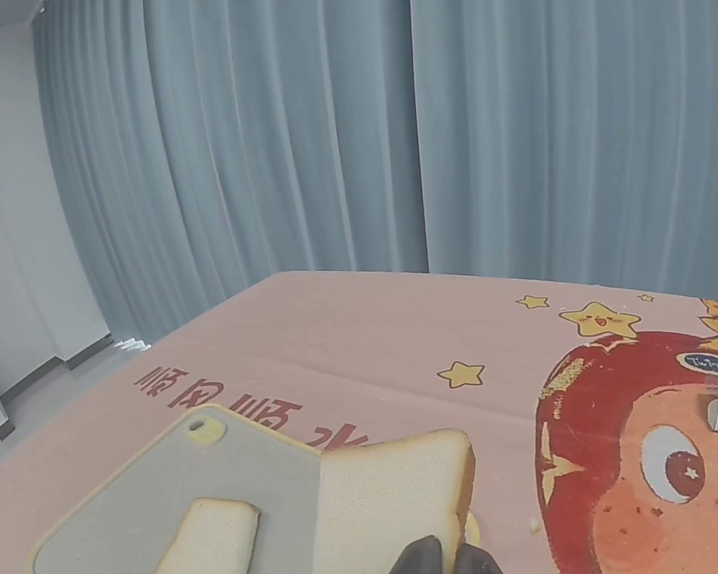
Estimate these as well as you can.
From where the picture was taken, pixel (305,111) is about 111.9 cm away.
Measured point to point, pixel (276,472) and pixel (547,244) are 89.8 cm apart.
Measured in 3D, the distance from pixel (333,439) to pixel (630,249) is 86.5 cm.
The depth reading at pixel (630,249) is 71.9 cm.
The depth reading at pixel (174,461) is 23.2 cm.
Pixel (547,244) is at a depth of 86.9 cm.
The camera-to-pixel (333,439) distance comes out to 22.3 cm.
